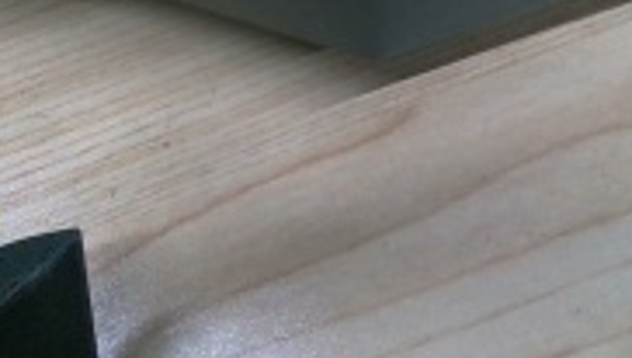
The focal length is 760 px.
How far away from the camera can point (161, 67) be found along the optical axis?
16.7cm

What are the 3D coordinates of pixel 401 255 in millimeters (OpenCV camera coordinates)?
(16, 15, 143)

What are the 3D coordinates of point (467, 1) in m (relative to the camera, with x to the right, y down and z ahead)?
(0.028, -0.032, 0.137)

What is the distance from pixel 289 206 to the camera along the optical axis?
0.149 m

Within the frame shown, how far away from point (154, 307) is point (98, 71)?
0.187 ft

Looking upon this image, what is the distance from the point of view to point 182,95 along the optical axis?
163 millimetres

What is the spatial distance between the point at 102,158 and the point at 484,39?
86 millimetres

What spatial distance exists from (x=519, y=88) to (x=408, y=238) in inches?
1.70

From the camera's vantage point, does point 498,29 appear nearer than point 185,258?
No

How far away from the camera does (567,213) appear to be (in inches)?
5.74

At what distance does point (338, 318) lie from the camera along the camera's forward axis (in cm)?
13.8

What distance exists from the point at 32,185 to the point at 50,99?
0.021 m

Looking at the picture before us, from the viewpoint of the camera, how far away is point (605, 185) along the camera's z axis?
0.486 feet

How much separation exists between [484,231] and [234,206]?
0.161 feet

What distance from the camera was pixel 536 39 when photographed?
167 millimetres

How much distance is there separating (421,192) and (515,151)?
0.072ft

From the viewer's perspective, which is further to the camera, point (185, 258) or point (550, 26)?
point (550, 26)

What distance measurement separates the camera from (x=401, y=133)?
15.7 centimetres

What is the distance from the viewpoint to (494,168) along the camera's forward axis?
15.2 centimetres

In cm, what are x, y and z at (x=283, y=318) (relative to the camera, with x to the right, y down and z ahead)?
(-0.6, 2.6, 13.8)
